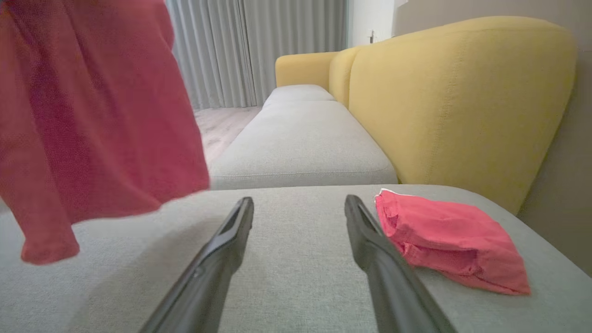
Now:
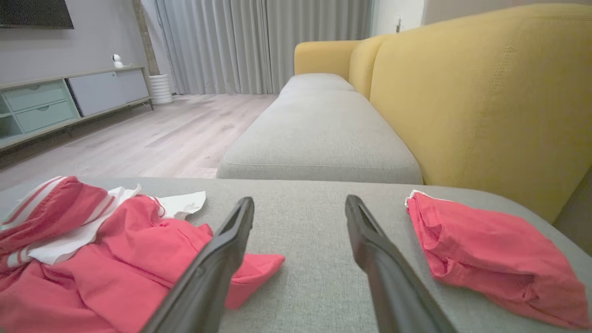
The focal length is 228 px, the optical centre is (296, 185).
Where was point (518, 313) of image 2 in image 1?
[468, 285]
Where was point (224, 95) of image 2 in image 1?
[208, 110]
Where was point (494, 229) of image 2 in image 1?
[447, 216]
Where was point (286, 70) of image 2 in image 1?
[268, 82]
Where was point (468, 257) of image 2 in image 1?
[421, 240]
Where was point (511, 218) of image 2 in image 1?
[465, 206]
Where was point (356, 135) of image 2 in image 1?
[334, 142]
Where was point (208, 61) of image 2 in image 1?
[190, 77]
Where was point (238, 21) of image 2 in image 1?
[218, 37]
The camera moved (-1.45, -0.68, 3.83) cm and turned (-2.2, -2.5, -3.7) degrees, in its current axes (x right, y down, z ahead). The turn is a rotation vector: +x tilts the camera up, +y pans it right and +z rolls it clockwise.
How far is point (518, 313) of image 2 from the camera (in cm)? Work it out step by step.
In image 1: (468, 285)
Lens distortion: too large to triangulate
Depth ≈ 19.9 cm
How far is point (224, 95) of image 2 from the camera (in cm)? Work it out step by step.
In image 1: (208, 110)
Lens distortion: small
Corrected for the turn = (208, 110) rotated by (2.2, 2.5, 3.7) degrees = (223, 96)
Shift in x = 223 - 224 = -1 px, too small to triangulate
Depth ≈ 353.3 cm
